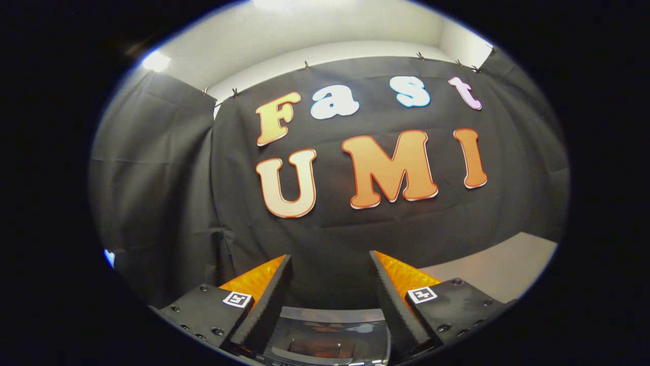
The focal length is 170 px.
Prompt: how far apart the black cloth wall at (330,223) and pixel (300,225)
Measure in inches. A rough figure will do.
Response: 6in

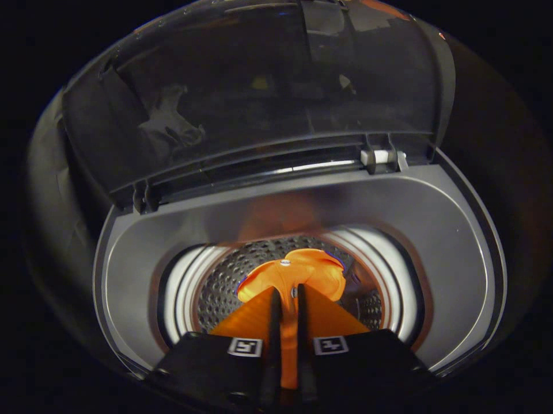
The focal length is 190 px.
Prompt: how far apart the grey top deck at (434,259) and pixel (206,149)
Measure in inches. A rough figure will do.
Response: 8in

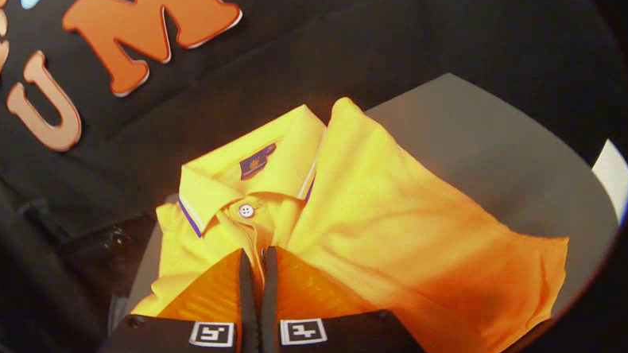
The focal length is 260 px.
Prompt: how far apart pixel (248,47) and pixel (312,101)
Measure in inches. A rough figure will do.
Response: 9in

